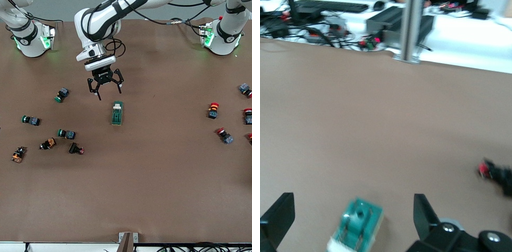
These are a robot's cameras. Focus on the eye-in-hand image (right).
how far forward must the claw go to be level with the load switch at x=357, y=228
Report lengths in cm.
8.4 centimetres.
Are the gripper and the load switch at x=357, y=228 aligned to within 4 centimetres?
No.
